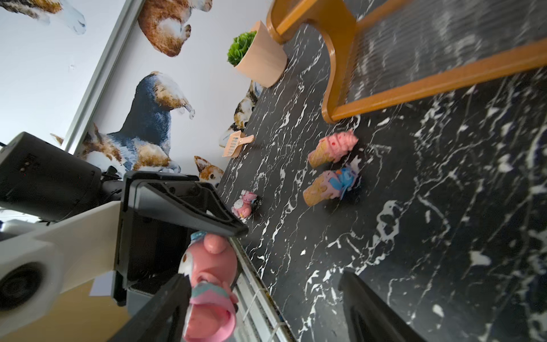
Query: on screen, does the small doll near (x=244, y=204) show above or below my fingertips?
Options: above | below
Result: above
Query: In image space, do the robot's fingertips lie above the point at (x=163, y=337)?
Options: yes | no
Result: yes
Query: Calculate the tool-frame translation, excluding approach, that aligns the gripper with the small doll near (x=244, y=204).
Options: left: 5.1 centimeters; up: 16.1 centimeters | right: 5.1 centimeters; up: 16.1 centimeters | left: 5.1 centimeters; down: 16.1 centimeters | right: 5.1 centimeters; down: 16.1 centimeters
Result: left: 5.1 centimeters; down: 16.1 centimeters
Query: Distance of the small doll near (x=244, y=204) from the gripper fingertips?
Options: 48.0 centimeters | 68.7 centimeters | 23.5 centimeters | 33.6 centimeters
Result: 33.6 centimeters
